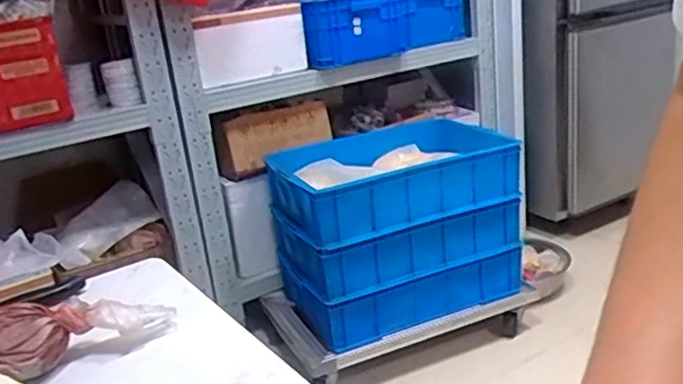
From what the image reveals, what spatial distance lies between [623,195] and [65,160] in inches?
80.31

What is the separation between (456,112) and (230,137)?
991mm

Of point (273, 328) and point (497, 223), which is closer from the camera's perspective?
point (497, 223)

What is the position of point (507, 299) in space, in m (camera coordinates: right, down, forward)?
(0.489, 0.318, 1.920)

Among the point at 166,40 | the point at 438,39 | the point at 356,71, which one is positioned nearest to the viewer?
the point at 166,40

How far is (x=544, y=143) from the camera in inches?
94.76

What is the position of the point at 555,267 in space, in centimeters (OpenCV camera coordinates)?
(71.7, 25.3, 217.4)

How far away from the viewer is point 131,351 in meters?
0.51

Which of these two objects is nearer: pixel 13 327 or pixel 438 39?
pixel 13 327

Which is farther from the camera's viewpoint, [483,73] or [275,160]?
[483,73]

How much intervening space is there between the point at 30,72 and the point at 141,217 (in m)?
0.57

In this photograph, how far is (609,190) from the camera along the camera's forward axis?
2556 millimetres

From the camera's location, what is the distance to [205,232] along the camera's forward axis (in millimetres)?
1851

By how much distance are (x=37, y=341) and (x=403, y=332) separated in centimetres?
141.0

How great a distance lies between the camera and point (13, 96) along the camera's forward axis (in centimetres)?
146.1

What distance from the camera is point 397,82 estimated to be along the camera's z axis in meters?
2.50

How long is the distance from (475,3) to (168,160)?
48.78 inches

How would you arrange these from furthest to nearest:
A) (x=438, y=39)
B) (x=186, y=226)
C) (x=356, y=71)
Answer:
(x=438, y=39) > (x=356, y=71) > (x=186, y=226)

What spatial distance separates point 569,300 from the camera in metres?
2.08

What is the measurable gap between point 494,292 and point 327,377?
551 mm

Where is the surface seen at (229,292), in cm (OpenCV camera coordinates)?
(-33.9, 30.3, 196.1)

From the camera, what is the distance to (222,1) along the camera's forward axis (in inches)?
73.46

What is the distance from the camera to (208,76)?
5.545 ft
